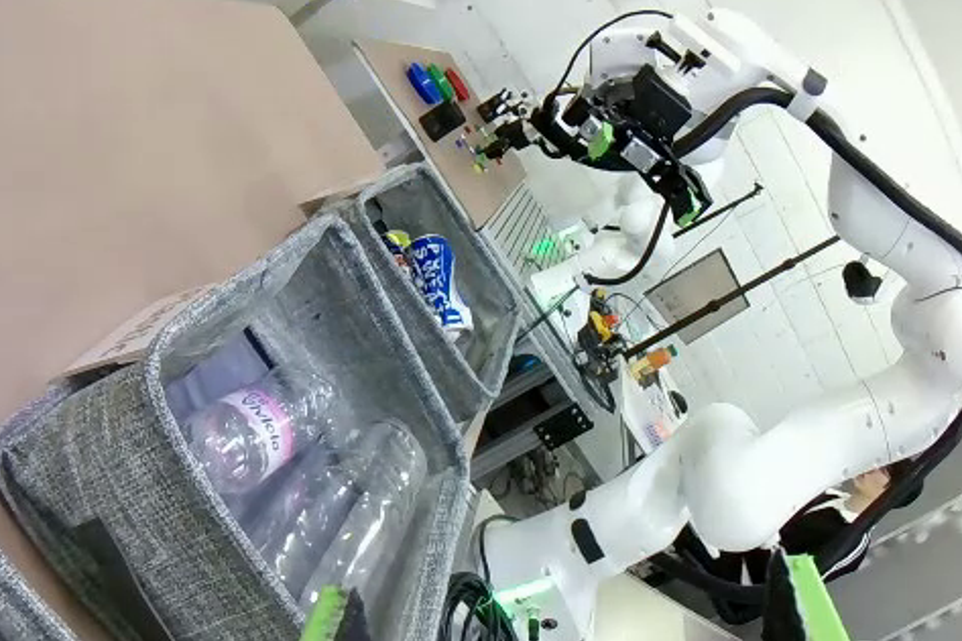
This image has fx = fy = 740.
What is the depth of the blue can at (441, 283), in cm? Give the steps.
Actual size ≈ 11.8 cm
Edges: (425, 235), (459, 335)
Apparent size = √((459 - 425)² + (335 - 235)²) = 106 px
Depth = focal length · actual size / apparent size = 740 · 11.8 / 106 = 82.4 cm
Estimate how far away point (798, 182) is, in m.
3.125
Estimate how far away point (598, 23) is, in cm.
293.6
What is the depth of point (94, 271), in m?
0.403
